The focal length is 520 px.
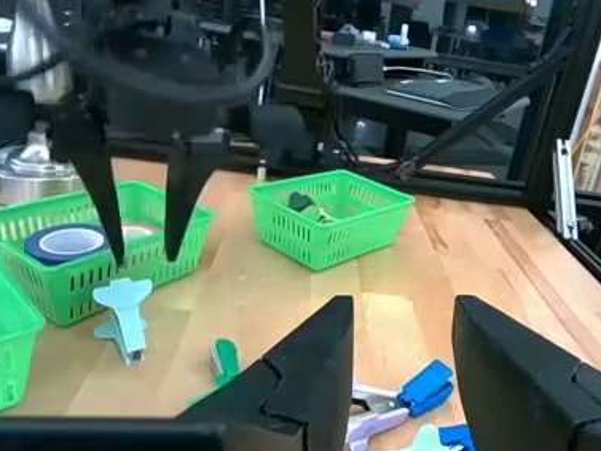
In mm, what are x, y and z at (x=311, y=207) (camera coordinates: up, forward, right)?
(20, 589, 14)

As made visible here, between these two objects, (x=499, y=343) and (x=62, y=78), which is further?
(x=62, y=78)

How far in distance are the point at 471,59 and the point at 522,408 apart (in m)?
3.705

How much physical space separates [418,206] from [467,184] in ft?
0.354

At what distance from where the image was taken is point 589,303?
51.5 cm

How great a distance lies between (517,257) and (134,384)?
0.458 metres

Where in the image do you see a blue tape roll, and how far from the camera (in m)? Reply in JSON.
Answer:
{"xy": [62, 243], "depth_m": 0.419}

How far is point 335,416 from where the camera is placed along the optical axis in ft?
0.258

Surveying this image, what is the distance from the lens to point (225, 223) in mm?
587

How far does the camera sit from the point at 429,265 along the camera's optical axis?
549 mm

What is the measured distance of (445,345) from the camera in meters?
0.415

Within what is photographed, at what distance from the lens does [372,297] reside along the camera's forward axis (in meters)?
0.474

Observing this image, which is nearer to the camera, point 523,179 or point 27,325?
point 27,325

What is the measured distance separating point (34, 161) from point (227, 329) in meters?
0.343

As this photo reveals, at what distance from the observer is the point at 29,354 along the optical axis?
0.304m

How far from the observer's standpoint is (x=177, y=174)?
0.322 metres

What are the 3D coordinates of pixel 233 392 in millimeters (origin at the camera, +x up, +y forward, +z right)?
(-21, 65, -8)
